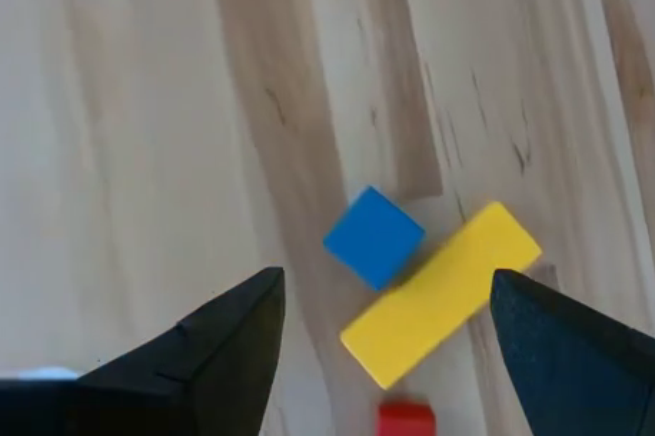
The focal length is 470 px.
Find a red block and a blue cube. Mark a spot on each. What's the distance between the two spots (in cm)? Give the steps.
Red block: pixel (405, 429), depth ≈ 20.1 cm
Blue cube: pixel (373, 238), depth ≈ 18.7 cm
Difference across the image ≈ 8.6 cm
Depth difference = 20.1 - 18.7 = 1.4 cm
Distance = √(difference across the image² + depth difference²) = √(8.6² + 1.4²) = 8.7 cm
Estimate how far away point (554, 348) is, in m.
0.081
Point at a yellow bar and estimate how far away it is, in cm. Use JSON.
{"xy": [439, 293], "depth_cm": 19.7}
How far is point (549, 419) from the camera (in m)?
0.083
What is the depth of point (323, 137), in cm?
21.6
